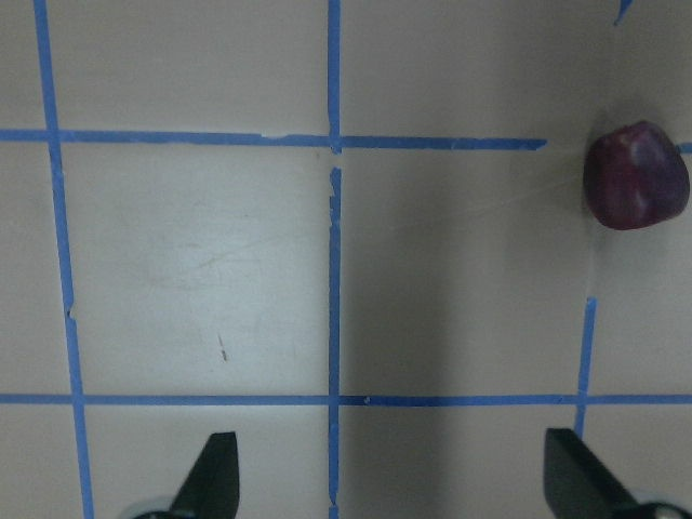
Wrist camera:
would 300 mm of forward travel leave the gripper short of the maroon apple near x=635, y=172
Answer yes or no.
no
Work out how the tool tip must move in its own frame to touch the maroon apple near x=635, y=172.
20.6 cm right, 10.0 cm up and 24.0 cm forward
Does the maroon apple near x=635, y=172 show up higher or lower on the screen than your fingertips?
higher
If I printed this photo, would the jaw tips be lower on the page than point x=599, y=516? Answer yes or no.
no
